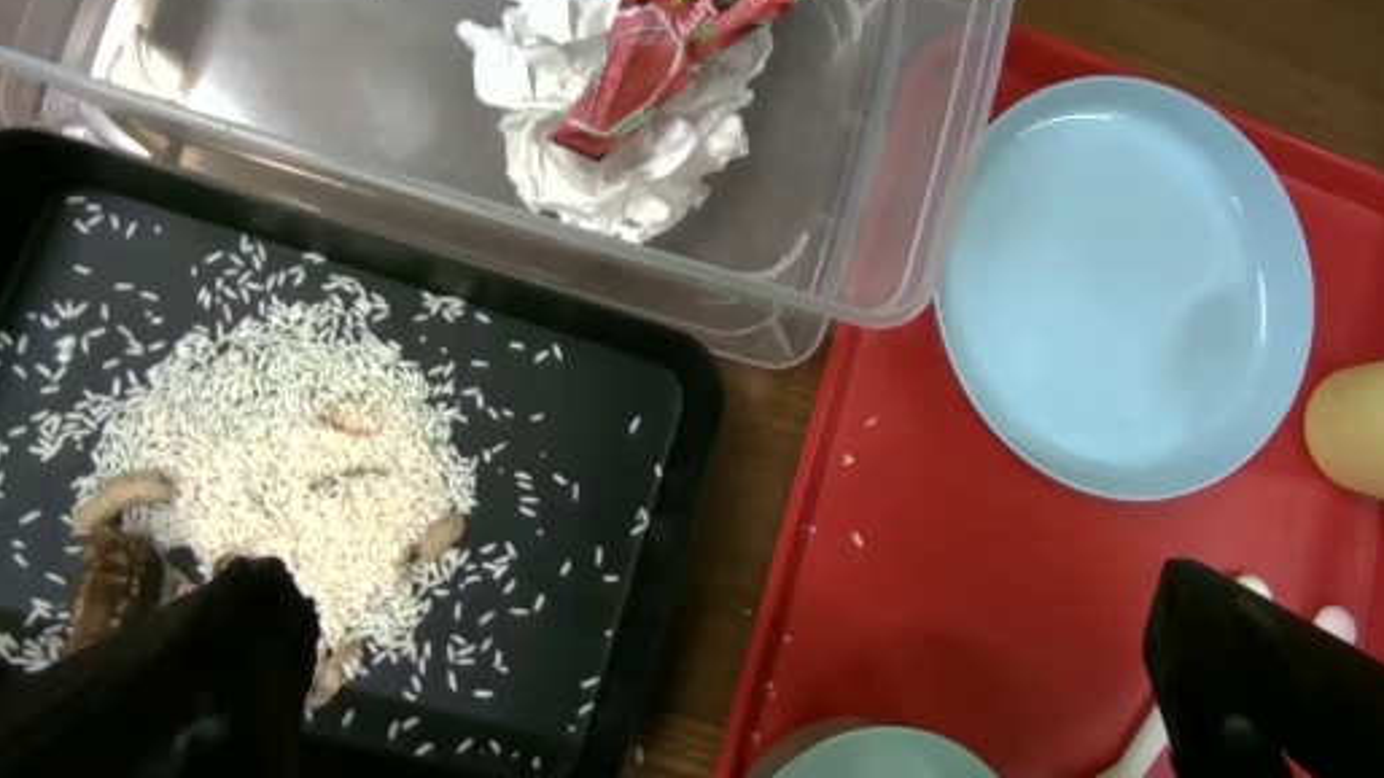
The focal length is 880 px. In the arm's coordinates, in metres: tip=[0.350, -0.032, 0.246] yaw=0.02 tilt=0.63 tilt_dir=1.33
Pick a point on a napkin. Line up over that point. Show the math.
Napkin: pixel (620, 195)
Going straight down, the gripper lands at: (606, 478)
Offset right in the image ≈ -0.001 m
Offset up in the image ≈ 0.101 m
Image right, in the arm's axes = (cos(yaw), sin(yaw)) = (cos(0.02), sin(0.02)) = (1.000, 0.020)
Image up, in the arm's axes = (-sin(yaw), cos(yaw)) = (-0.020, 1.000)
Move = offset right × image right + offset up × image up = -0.001 × (1.000, 0.020) + 0.101 × (-0.020, 1.000) = (-0.003, 0.101) m
Goal = tip + move = (0.350, -0.032) + (-0.003, 0.101) = (0.347, 0.069) m
Distance to move = √((-0.003)² + 0.101²) = 0.101 m
Already lined up (within 0.02 m)? 0.101 ≥ 0.02, so no
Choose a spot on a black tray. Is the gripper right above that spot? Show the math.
Black tray: pixel (623, 510)
Going straight down, the gripper lands at: (606, 478)
Offset right in the image ≈ 0.007 m
Offset up in the image ≈ -0.012 m
Image right, in the arm's axes = (cos(yaw), sin(yaw)) = (cos(0.02), sin(0.02)) = (1.000, 0.020)
Image up, in the arm's axes = (-sin(yaw), cos(yaw)) = (-0.020, 1.000)
Move = offset right × image right + offset up × image up = 0.007 × (1.000, 0.020) + (-0.012) × (-0.020, 1.000) = (0.007, -0.012) m
Goal = tip + move = (0.350, -0.032) + (0.007, -0.012) = (0.357, -0.044) m
Distance to move = √(0.007² + (-0.012)²) = 0.014 m
Lined up (within 0.02 m)? 0.014 < 0.02, so yes
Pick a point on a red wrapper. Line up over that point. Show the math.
Red wrapper: pixel (690, 25)
Going straight down, the gripper lands at: (606, 478)
Offset right in the image ≈ 0.024 m
Offset up in the image ≈ 0.171 m
Image right, in the arm's axes = (cos(yaw), sin(yaw)) = (cos(0.02), sin(0.02)) = (1.000, 0.020)
Image up, in the arm's axes = (-sin(yaw), cos(yaw)) = (-0.020, 1.000)
Move = offset right × image right + offset up × image up = 0.024 × (1.000, 0.020) + 0.171 × (-0.020, 1.000) = (0.021, 0.171) m
Goal = tip + move = (0.350, -0.032) + (0.021, 0.171) = (0.371, 0.139) m
Distance to move = √(0.021² + 0.171²) = 0.172 m
Already lined up (within 0.02 m)? 0.172 ≥ 0.02, so no
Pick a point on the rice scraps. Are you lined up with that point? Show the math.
Rice scraps: pixel (273, 442)
Going straight down, the gripper lands at: (606, 478)
Offset right in the image ≈ -0.121 m
Offset up in the image ≈ 0.012 m
Image right, in the arm's axes = (cos(yaw), sin(yaw)) = (cos(0.02), sin(0.02)) = (1.000, 0.020)
Image up, in the arm's axes = (-sin(yaw), cos(yaw)) = (-0.020, 1.000)
Move = offset right × image right + offset up × image up = -0.121 × (1.000, 0.020) + 0.012 × (-0.020, 1.000) = (-0.121, 0.010) m
Goal = tip + move = (0.350, -0.032) + (-0.121, 0.010) = (0.229, -0.022) m
Distance to move = √((-0.121)² + 0.010²) = 0.121 m
Lined up (within 0.02 m)? 0.121 ≥ 0.02, so no
